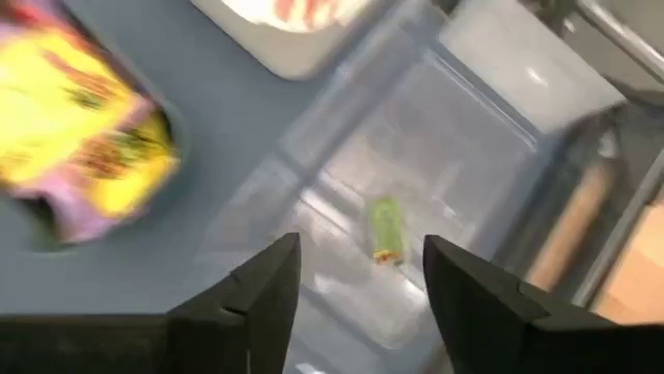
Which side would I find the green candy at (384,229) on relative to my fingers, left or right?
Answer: From what I can see, right.
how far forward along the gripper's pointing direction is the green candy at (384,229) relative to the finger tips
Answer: Looks like 123 millimeters.
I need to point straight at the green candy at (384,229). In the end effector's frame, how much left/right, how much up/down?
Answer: Move 25 millimeters to the right and 57 millimeters down.
